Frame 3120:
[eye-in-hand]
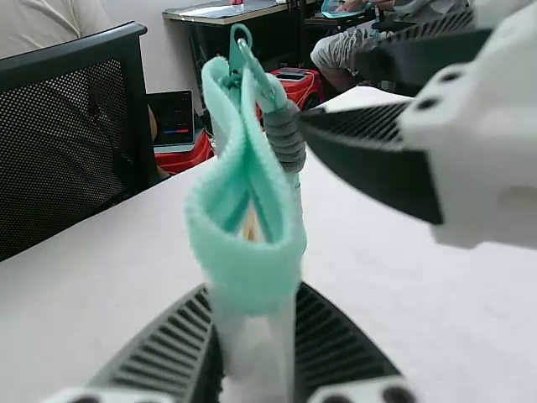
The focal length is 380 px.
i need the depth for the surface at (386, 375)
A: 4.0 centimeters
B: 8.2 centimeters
B
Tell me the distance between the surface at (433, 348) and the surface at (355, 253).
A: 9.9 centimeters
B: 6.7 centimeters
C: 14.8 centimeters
A
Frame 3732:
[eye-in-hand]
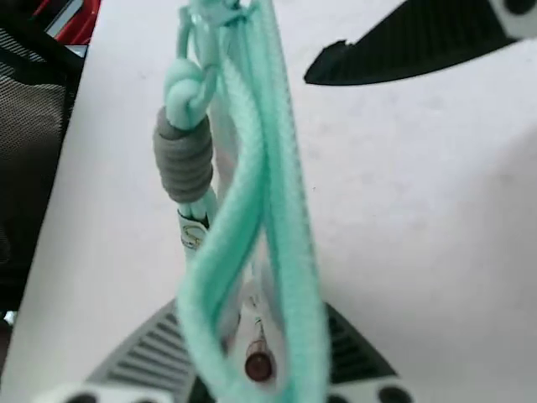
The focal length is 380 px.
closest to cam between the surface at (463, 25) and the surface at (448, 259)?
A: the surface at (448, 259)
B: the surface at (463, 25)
B
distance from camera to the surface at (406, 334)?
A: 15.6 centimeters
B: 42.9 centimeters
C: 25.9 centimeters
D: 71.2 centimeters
C
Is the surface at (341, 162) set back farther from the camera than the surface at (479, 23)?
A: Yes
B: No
A
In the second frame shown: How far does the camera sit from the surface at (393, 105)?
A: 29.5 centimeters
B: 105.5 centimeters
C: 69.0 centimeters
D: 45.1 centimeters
A
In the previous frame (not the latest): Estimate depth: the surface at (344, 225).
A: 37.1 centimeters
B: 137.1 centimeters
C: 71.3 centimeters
A
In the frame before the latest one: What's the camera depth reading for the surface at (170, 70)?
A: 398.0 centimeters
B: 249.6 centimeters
B
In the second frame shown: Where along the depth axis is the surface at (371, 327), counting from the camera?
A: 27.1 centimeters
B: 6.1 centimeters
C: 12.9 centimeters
A
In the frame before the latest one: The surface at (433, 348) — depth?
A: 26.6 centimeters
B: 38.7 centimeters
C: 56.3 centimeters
A
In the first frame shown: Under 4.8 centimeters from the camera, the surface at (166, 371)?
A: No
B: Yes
A
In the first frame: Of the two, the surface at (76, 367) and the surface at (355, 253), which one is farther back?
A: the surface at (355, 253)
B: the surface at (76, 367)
A
